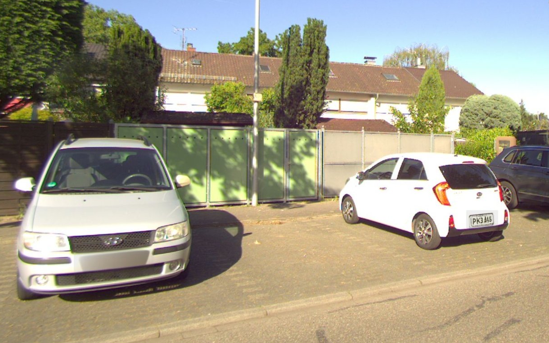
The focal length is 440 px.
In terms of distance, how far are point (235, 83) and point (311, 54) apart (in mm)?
17891

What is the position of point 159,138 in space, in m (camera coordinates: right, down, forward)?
(-2.56, -0.74, 10.47)

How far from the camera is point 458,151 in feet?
49.0

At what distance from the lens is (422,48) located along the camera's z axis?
44316 mm

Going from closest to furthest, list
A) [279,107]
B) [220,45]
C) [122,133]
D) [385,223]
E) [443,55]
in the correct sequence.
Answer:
[385,223] < [122,133] < [279,107] < [443,55] < [220,45]

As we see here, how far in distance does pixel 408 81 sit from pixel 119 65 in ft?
90.9

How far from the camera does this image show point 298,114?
41.4ft

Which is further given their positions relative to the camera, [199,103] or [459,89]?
[459,89]

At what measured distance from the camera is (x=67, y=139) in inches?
387

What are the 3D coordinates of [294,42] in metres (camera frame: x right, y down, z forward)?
(0.60, -3.70, 13.07)

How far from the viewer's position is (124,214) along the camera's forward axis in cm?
514

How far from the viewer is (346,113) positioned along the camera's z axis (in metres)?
32.2

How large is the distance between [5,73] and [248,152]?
8346mm

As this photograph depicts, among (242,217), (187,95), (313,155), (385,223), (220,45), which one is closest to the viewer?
(385,223)

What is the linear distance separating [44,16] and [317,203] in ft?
35.0

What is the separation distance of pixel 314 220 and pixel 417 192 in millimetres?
3268

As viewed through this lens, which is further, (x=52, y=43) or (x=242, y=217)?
(x=52, y=43)

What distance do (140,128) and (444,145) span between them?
925 centimetres

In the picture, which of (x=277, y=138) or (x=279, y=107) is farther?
(x=279, y=107)

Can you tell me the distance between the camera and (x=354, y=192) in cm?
881

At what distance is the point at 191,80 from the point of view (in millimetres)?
29708

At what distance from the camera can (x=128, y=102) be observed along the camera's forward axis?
1231 centimetres

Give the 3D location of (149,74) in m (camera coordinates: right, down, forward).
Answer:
(-3.49, -2.67, 13.02)
